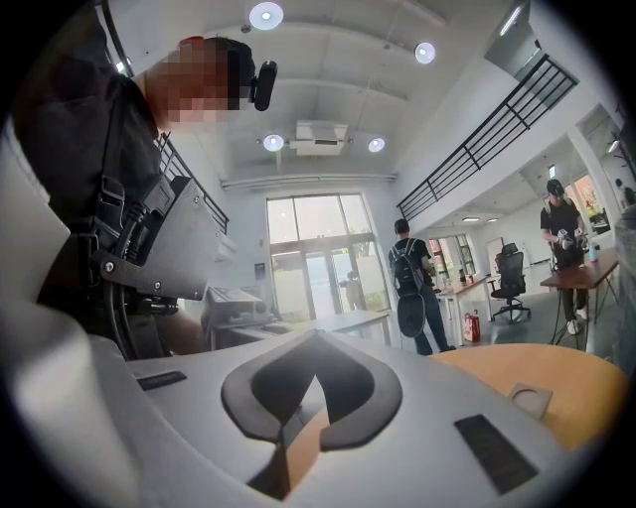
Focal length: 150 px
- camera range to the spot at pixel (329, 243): 6368 millimetres
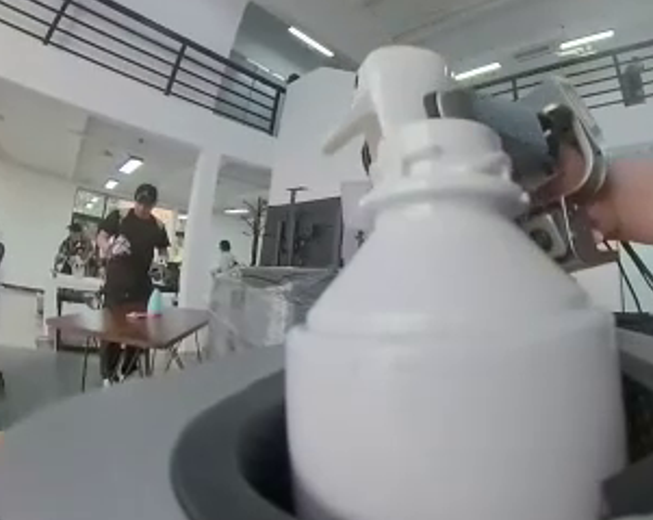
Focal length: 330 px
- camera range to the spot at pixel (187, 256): 5613 millimetres
